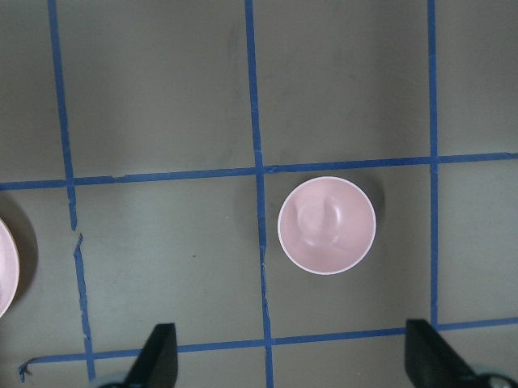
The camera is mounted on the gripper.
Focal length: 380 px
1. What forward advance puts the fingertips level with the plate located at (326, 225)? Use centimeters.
34.7 centimeters more.
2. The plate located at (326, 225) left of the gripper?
Nope.
